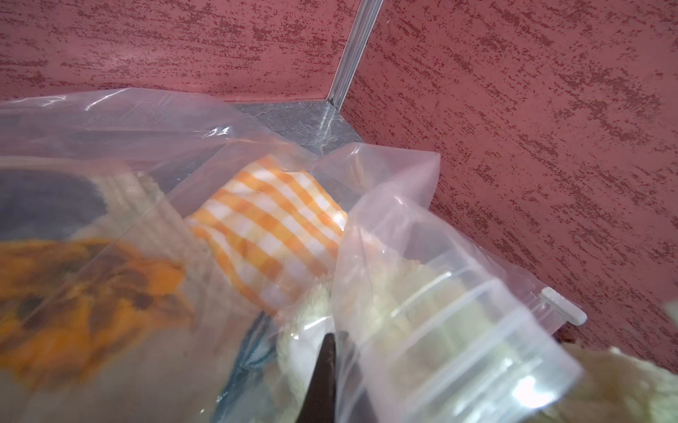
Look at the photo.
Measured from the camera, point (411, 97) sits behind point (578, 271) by 12.3 centimetres.
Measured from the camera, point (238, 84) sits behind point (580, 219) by 8.2 centimetres.
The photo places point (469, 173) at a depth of 49.9 centimetres.
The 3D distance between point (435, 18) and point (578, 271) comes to 51.1 centimetres.
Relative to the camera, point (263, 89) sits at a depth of 52.0 centimetres.
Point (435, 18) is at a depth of 46.4 centimetres.
